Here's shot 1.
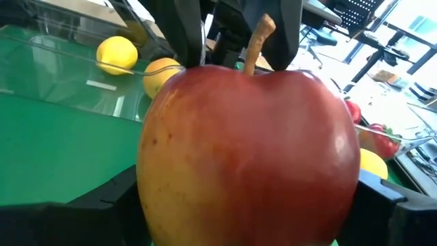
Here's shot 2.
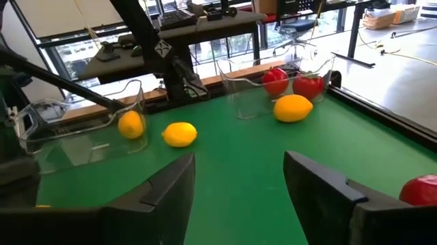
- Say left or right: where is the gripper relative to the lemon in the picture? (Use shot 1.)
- Right.
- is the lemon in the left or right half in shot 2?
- Right.
